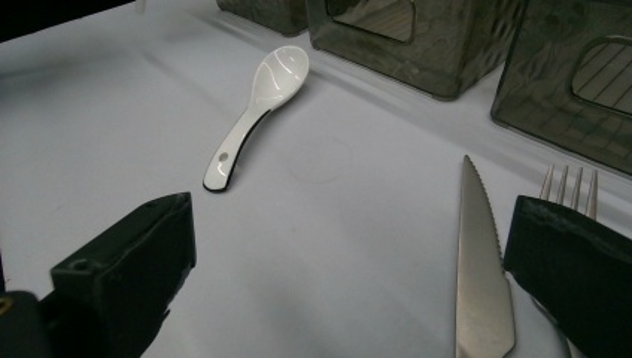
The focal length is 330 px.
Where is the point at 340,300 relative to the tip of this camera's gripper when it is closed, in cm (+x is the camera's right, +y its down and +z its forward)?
(0.2, 4.5, 2.5)

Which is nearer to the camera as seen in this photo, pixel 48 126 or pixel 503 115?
pixel 503 115

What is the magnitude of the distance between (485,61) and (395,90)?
6.1 cm

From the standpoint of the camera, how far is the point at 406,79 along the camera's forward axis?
23.3 centimetres

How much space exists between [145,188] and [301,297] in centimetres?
12.5

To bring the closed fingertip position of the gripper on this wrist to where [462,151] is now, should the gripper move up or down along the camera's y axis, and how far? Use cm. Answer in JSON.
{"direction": "up", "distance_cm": 2.2}

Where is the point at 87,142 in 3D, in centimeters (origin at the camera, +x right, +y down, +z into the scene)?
(-17.3, -2.8, 24.4)

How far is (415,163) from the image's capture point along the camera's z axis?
0.18 meters

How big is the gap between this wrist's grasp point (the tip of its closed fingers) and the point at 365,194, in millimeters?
64

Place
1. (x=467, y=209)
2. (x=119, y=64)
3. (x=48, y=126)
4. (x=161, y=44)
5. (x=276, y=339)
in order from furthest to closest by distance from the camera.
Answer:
1. (x=161, y=44)
2. (x=119, y=64)
3. (x=48, y=126)
4. (x=467, y=209)
5. (x=276, y=339)

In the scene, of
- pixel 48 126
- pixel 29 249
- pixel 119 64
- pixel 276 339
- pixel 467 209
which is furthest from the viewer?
pixel 119 64

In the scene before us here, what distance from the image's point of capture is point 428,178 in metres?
0.17

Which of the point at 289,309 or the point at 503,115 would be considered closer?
the point at 289,309

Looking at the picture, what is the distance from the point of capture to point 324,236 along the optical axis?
16.0 cm

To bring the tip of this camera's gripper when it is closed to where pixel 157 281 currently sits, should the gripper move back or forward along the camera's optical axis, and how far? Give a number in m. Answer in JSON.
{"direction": "back", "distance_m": 0.043}

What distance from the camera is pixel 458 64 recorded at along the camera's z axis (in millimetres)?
201

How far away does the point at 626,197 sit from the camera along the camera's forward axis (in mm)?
152

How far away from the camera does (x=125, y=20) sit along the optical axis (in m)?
0.43

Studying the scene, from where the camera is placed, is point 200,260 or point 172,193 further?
point 172,193

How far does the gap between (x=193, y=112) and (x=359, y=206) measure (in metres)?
0.16

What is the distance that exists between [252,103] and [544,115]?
179mm

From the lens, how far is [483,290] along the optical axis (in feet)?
0.43

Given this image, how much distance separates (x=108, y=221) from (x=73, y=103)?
0.17 metres

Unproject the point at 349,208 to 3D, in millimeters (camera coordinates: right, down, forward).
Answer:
(18, 15, 170)

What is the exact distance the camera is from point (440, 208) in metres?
0.16

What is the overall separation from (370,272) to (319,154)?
0.270 feet

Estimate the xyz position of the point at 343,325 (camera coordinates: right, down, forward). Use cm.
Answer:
(1.1, 5.9, 13.0)
